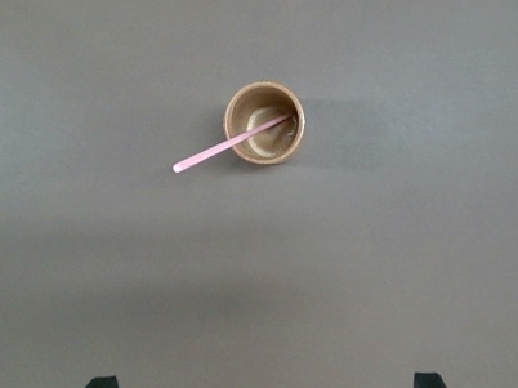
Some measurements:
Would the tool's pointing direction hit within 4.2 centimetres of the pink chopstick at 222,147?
No.
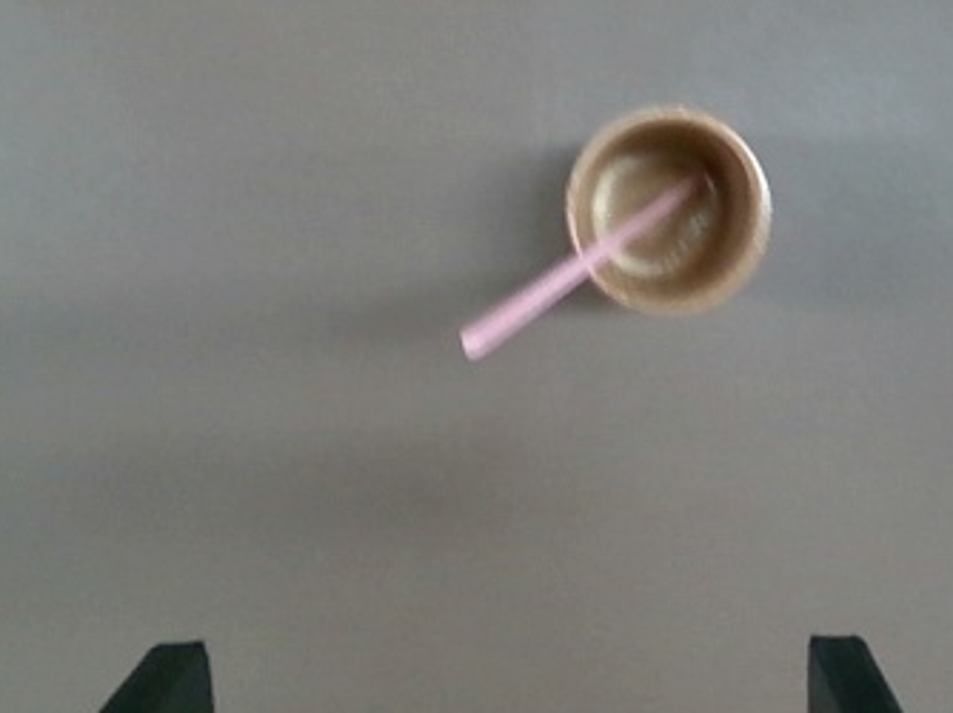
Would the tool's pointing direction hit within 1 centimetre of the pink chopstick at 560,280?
No.
